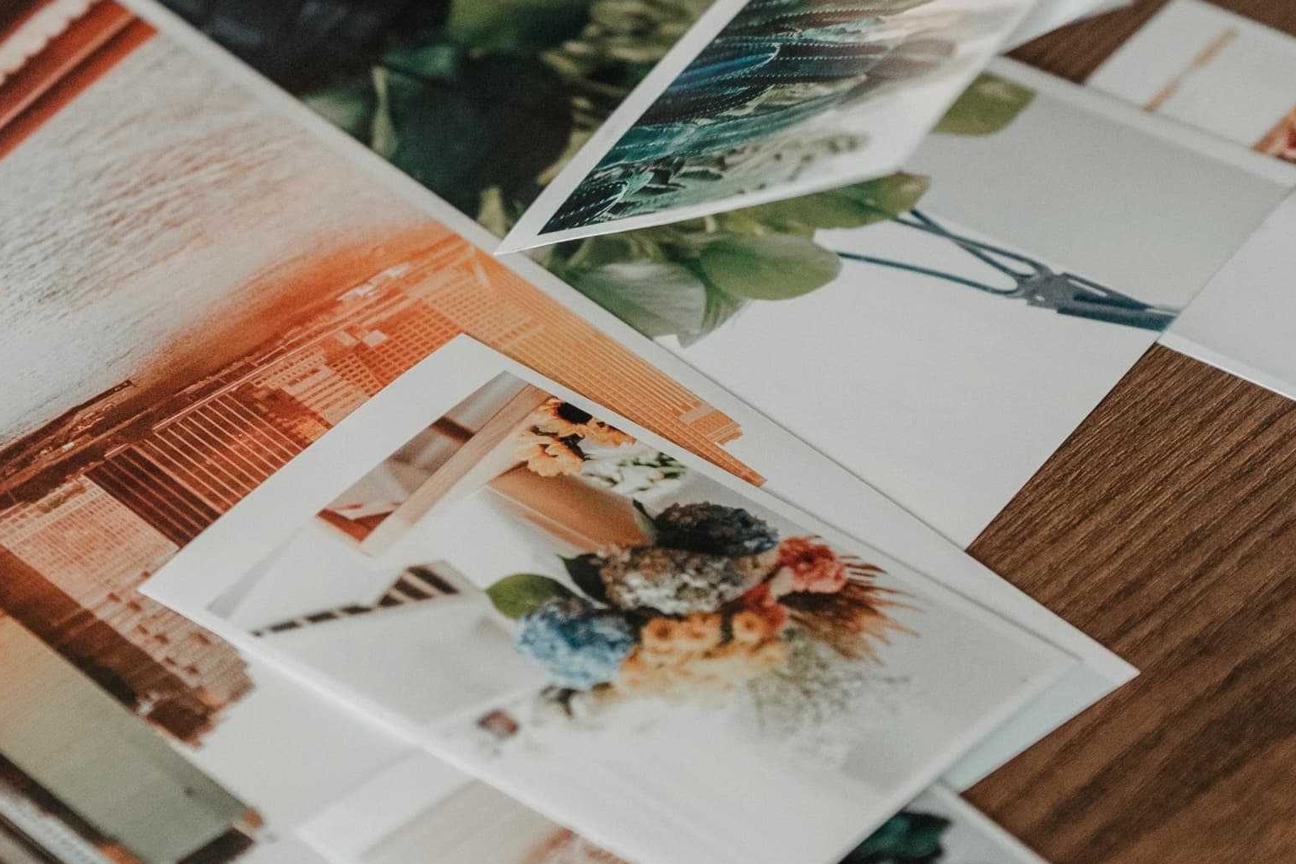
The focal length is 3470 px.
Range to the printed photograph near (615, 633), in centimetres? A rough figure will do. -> 57 centimetres
